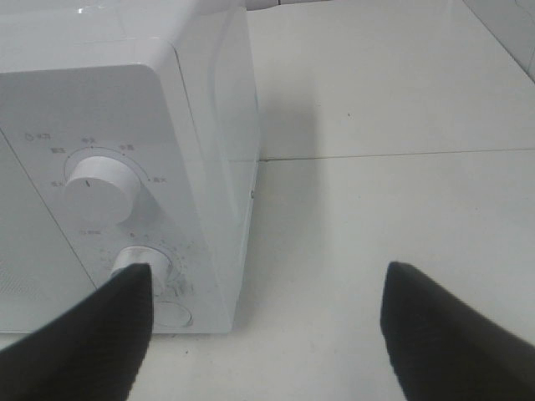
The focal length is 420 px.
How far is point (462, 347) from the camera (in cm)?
7.9
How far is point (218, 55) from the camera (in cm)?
32.0
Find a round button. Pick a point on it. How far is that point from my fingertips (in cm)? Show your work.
Where the fingertips would meet: pixel (268, 292), depth: about 12.0 cm
Round button: pixel (103, 187), depth: about 22.0 cm
Ahead = object depth - fingertip depth = 22.0 - 12.0 = 10.0 cm
Right of the fingertips: about -8.7 cm
Down from the fingertips: about -3.0 cm
Distance = sqrt(ahead^2 + right^2 + down^2) = sqrt(10.0^2 + (-8.7)^2 + (-3.0)^2) = 13.6 cm
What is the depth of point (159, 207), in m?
0.25
